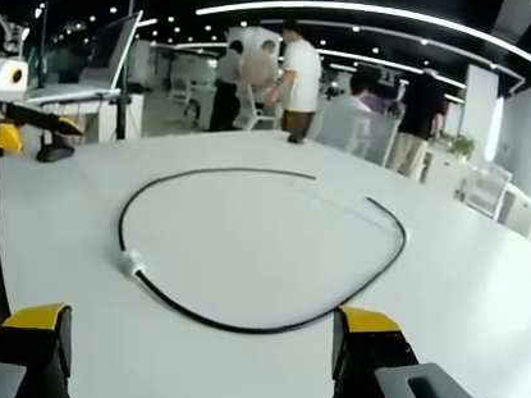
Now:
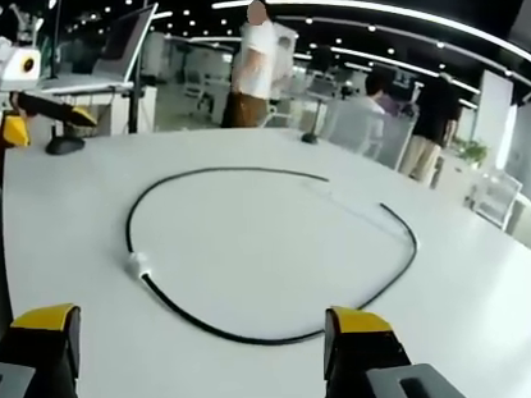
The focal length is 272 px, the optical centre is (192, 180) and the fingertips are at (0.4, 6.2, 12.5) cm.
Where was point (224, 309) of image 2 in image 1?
[221, 303]
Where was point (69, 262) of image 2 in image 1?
[64, 262]
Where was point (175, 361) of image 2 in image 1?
[173, 353]
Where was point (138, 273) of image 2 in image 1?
[132, 270]
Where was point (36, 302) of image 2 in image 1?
[30, 301]
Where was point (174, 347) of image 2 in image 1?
[171, 339]
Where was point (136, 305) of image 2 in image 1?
[131, 300]
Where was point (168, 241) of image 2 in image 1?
[160, 239]
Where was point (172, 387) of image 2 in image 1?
[170, 377]
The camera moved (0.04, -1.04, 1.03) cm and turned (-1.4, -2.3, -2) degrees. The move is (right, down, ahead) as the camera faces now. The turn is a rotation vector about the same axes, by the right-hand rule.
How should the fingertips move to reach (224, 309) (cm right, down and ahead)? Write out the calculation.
Match in image 1: (221, 303)
Lens distortion: too large to triangulate
Estimated depth ≈ 24.6 cm
Right of the camera ≈ 3.1 cm
Down from the camera ≈ 12.7 cm
From the fingertips = (right, down, depth) − fingertips = (3.1, 12.7, 24.6) − (0.4, 6.2, 12.5) = (2.7, 6.5, 12.1) cm
Between the fingers? no
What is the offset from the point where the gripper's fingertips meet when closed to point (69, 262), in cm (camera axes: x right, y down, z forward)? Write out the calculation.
Match in image 1: (64, 262)
Lens distortion: too large to triangulate
Estimated depth ≈ 27.3 cm
Right of the camera ≈ -13.8 cm
Down from the camera ≈ 9.3 cm
From the fingertips = (right, down, depth) − fingertips = (-13.8, 9.3, 27.3) − (0.4, 6.2, 12.5) = (-14.2, 3.1, 14.8) cm
Between the fingers? no
